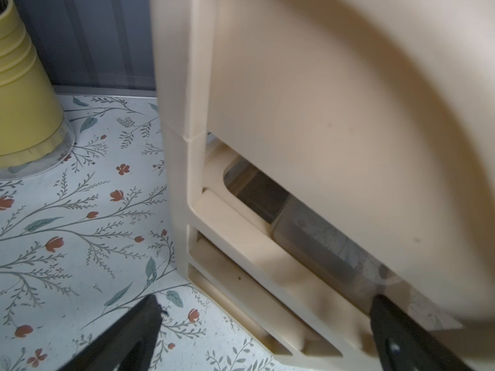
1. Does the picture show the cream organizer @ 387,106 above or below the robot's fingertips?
above
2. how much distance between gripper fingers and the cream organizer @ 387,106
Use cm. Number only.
8.5
